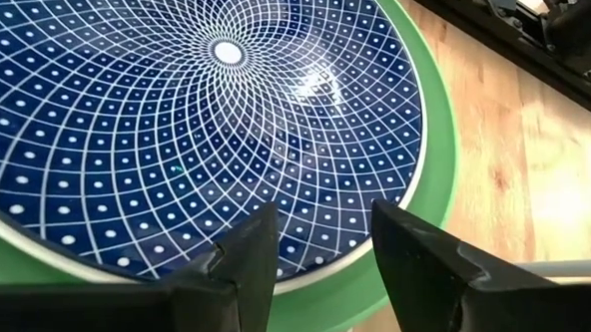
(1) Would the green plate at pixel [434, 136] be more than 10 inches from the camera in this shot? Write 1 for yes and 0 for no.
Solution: 0
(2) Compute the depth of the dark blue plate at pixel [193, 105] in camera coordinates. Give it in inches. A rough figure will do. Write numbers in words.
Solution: six inches
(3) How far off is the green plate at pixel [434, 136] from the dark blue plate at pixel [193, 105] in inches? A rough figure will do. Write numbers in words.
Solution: five inches
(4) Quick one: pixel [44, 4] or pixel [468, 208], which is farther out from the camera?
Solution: pixel [468, 208]
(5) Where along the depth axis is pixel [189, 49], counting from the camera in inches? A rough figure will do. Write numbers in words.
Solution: six inches
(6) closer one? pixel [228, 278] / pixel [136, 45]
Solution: pixel [228, 278]
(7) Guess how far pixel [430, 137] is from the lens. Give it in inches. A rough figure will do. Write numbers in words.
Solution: seven inches
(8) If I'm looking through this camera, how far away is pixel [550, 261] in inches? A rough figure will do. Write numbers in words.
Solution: nine inches
